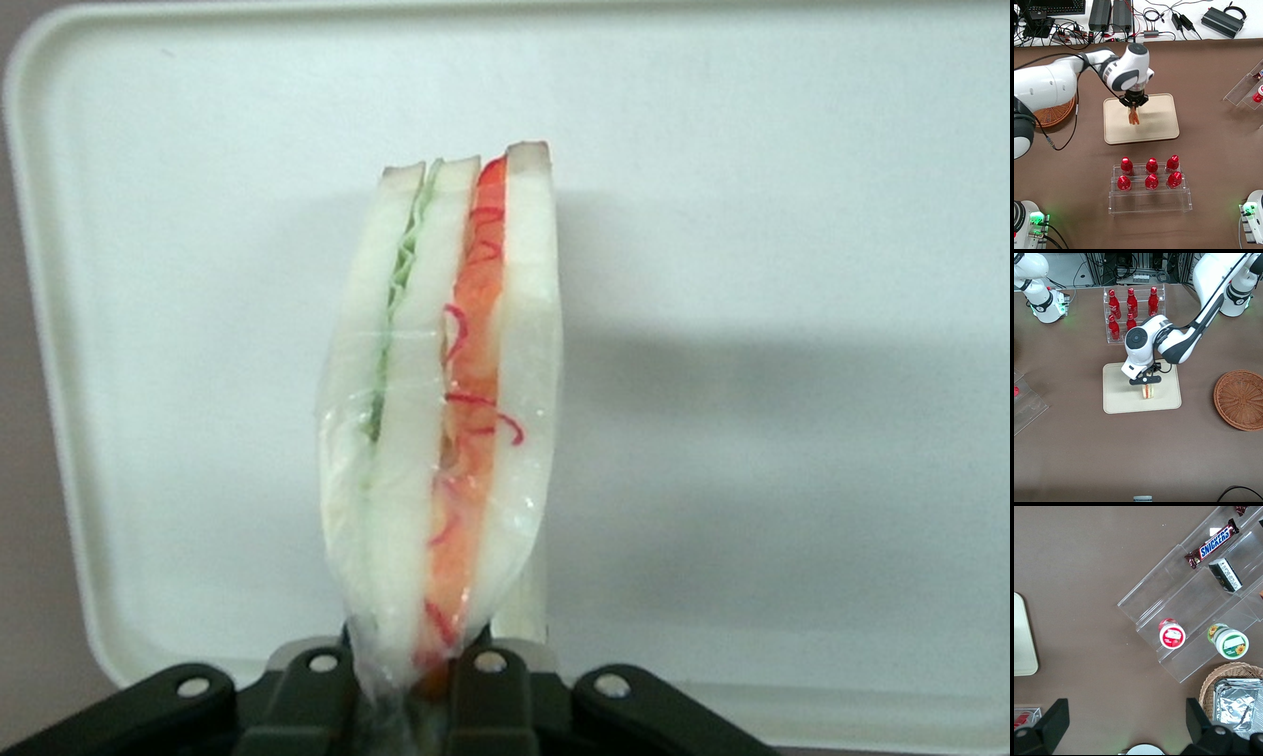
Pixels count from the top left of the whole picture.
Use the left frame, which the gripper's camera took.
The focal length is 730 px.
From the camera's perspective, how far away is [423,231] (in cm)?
17.8

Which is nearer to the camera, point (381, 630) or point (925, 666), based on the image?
point (381, 630)

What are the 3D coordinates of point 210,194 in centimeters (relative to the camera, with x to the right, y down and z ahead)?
(-10.5, -6.5, 25.5)

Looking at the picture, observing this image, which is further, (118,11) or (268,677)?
(118,11)

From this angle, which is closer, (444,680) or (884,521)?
(444,680)

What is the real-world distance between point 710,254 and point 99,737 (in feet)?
0.708

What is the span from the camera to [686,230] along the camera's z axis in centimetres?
24.7

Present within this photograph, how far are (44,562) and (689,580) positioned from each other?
26.4cm

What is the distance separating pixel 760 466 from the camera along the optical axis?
0.873ft

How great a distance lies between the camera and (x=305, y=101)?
0.804ft

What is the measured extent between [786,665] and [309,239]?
24.1 cm

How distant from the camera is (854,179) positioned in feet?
0.787

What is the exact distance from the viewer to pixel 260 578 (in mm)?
292

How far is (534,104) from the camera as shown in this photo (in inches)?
9.46

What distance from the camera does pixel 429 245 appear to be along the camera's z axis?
17.4 centimetres

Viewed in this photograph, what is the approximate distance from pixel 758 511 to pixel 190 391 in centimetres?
21.7

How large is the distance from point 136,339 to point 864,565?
0.284m

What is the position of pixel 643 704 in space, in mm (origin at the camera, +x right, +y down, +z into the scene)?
(20, 47, 106)

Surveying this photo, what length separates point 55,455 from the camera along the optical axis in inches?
11.31

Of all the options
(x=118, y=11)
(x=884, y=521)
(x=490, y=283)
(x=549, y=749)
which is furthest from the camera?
(x=884, y=521)

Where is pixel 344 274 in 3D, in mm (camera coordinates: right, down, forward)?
(-58, -37, 259)

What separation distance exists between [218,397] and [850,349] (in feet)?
0.752

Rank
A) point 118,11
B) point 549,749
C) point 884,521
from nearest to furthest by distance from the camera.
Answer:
point 549,749 < point 118,11 < point 884,521
